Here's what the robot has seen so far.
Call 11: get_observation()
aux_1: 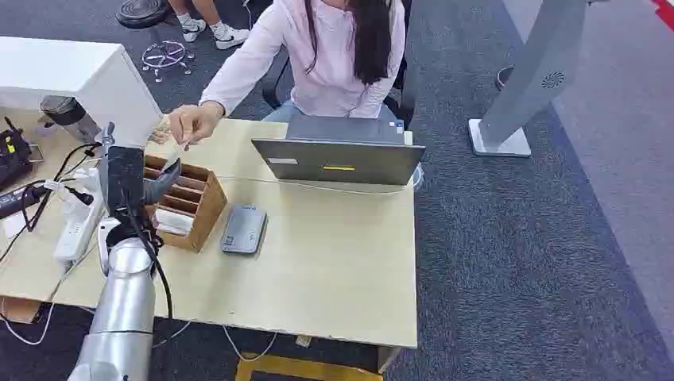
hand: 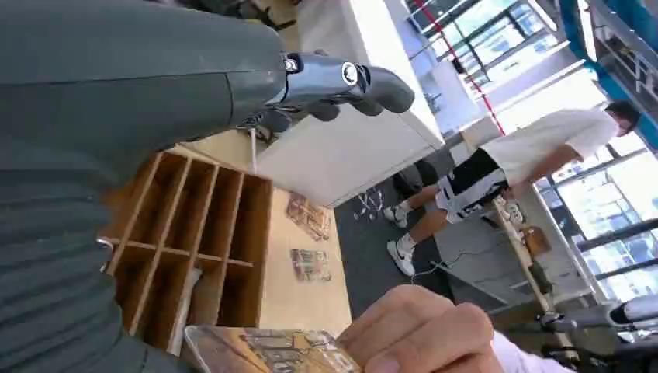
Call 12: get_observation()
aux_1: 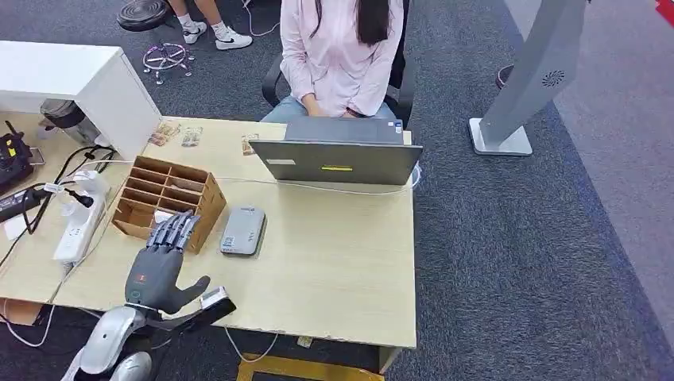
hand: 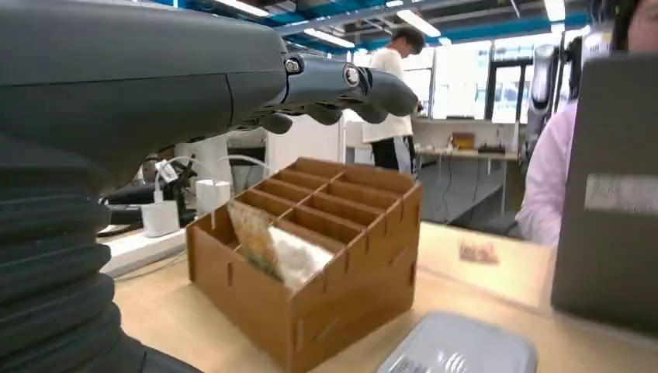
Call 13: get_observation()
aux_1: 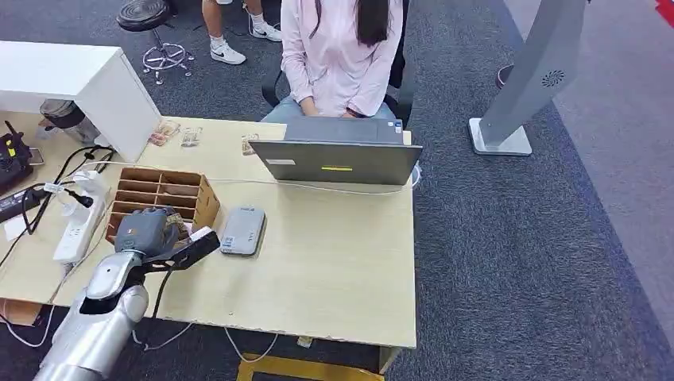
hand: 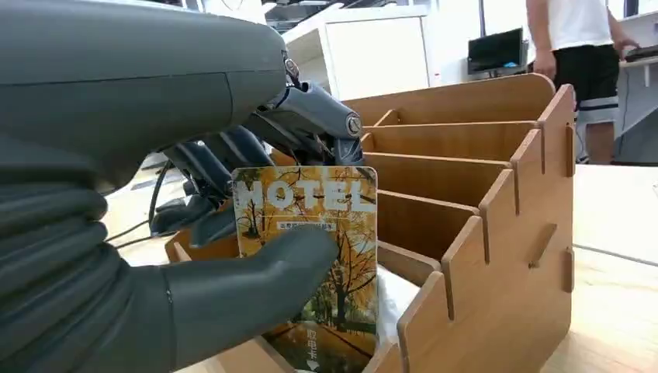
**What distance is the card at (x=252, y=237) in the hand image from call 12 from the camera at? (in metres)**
~0.25 m

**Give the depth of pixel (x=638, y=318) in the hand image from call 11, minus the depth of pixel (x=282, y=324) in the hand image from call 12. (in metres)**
1.25 m

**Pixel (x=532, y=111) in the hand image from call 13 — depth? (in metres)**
~0.16 m

